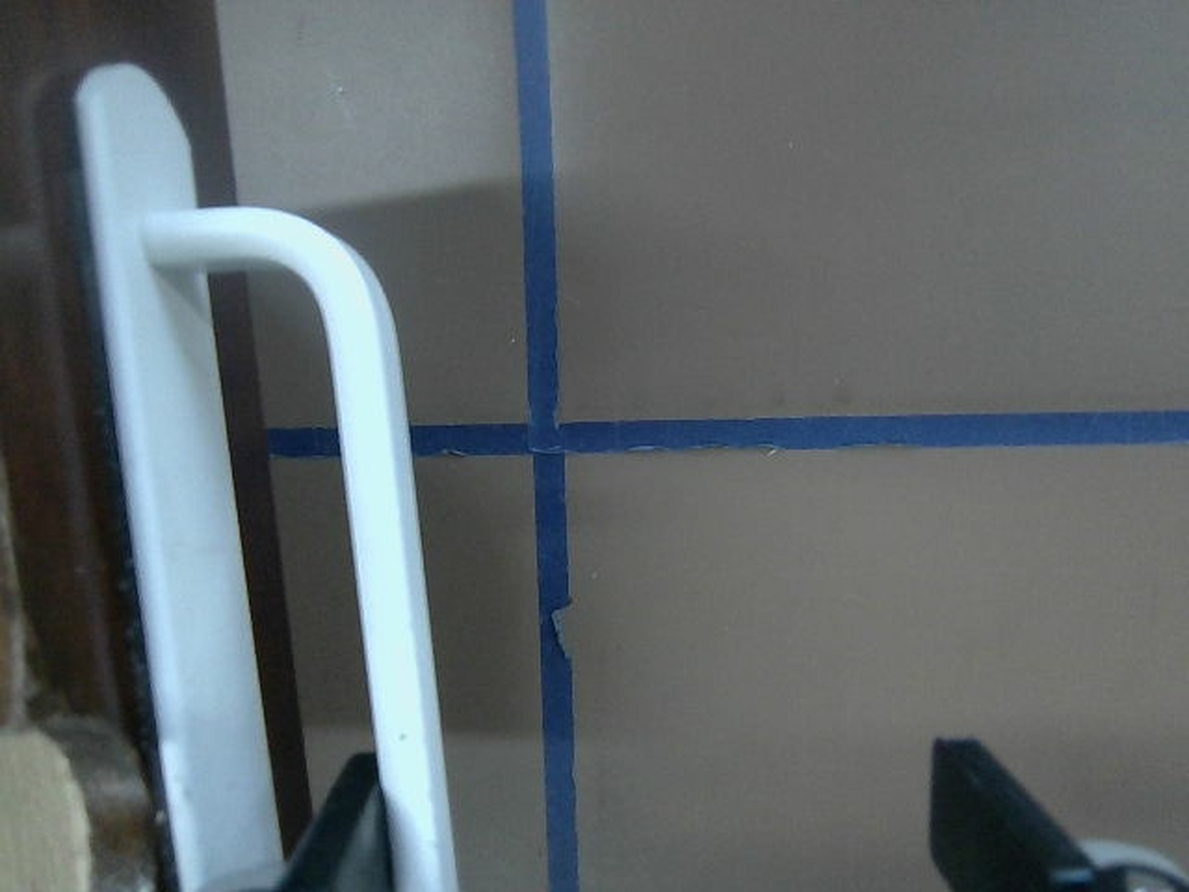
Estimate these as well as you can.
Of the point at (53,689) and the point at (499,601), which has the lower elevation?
The point at (499,601) is lower.
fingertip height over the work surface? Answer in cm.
The drop is 11.2 cm.
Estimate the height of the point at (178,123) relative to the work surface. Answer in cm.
It's 11.9 cm up.
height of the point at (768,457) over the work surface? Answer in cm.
It's 0.0 cm up.
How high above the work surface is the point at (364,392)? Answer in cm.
Its height is 12.8 cm.
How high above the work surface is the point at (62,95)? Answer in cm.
Its height is 13.5 cm.
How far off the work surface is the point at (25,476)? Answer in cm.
It's 13.9 cm up.
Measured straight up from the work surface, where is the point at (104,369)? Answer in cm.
Its height is 13.4 cm.
